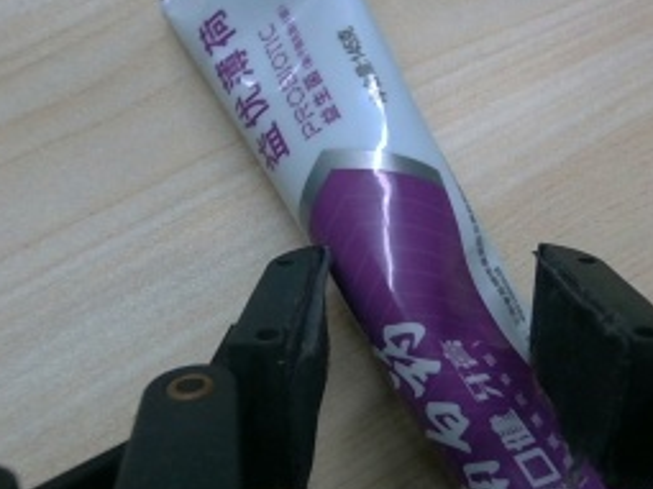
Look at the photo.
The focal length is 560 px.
[INFO] depth reading for the tube @ (408,252): 0.089 metres
[INFO] pixel (349,200) distance to camera: 0.091 metres
[INFO] pixel (329,426) depth (from camera): 0.121 metres
[INFO] d(pixel (418,226), the tube @ (408,252)): 0.005 metres
[INFO] estimated depth of pixel (134,354): 0.123 metres
